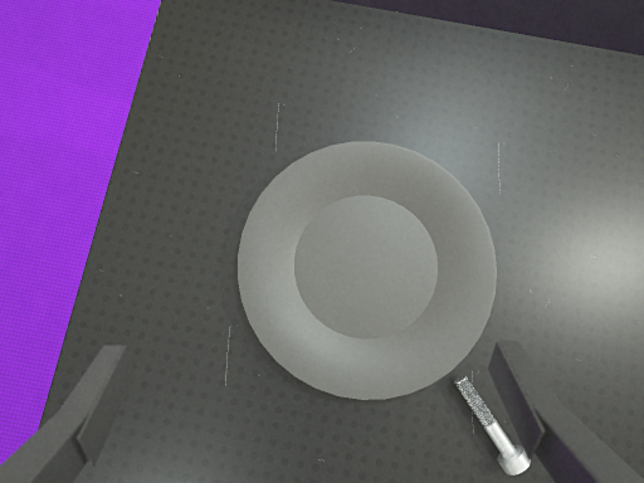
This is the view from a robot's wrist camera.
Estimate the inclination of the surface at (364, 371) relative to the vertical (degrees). 79
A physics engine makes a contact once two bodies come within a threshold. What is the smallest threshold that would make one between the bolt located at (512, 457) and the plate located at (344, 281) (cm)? 1.0
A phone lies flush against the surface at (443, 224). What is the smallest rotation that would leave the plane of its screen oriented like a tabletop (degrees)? 18
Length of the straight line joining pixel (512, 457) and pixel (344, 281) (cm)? 19.3
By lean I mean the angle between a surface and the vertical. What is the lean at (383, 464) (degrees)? 90
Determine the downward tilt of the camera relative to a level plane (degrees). 80
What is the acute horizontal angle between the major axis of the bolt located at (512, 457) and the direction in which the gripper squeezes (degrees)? 58
